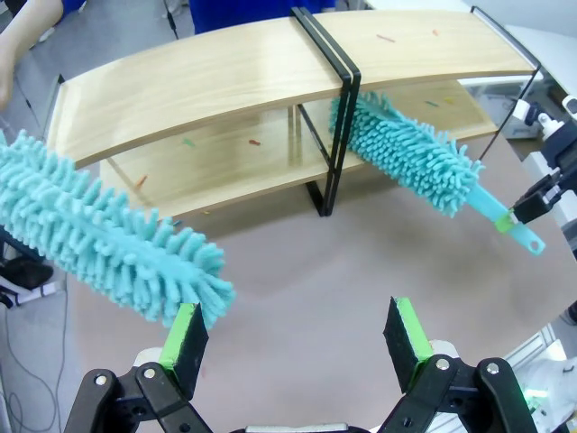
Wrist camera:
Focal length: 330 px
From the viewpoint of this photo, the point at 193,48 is 17 inches away.
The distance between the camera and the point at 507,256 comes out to 25 inches.
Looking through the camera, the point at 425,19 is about 19 inches away.
